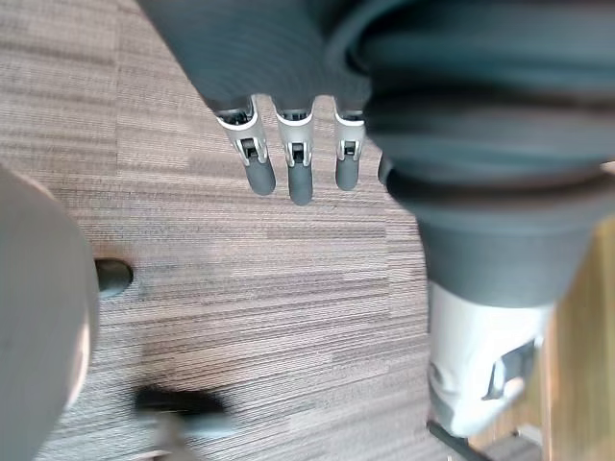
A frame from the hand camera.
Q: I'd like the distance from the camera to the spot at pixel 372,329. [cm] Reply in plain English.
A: The camera sees the spot at pixel 372,329 at a depth of 68.7 cm.
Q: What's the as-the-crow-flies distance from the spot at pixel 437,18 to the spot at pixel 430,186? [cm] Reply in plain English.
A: The real-world distance between the spot at pixel 437,18 and the spot at pixel 430,186 is approximately 2.6 cm.
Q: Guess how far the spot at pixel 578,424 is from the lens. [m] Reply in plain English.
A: In camera coordinates, the spot at pixel 578,424 has a depth of 0.489 m.
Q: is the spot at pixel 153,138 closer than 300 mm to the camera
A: no
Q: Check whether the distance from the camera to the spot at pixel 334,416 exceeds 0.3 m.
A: yes
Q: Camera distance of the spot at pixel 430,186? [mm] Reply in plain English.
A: Relative to the camera, the spot at pixel 430,186 sits at a depth of 54 mm.
